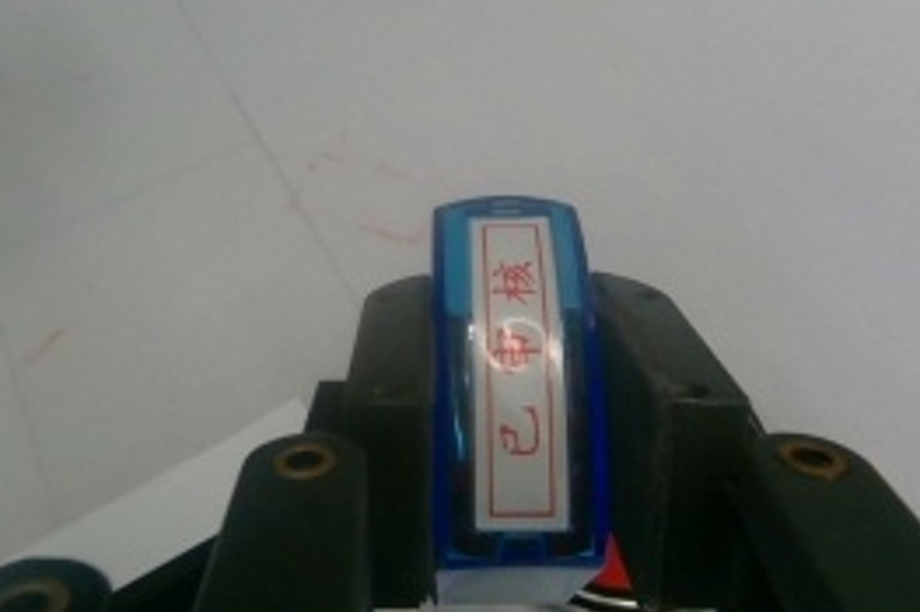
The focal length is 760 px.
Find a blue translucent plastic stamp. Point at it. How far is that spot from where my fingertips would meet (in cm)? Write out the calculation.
Where the fingertips would meet: at (503, 340), depth: about 11.2 cm
Blue translucent plastic stamp: at (519, 396), depth: about 8.5 cm
Forward = object depth - fingertip depth = 8.5 - 11.2 = -2.7 cm
Right of the fingertips: about 0.0 cm
Down from the fingertips: about 0.5 cm
Total distance = sqrt(forward^2 + right^2 + down^2) = sqrt((-2.7)^2 + 0.0^2 + 0.5^2) = 2.7 cm
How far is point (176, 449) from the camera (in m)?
0.194
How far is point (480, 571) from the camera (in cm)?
8.2
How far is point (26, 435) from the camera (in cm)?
19.9
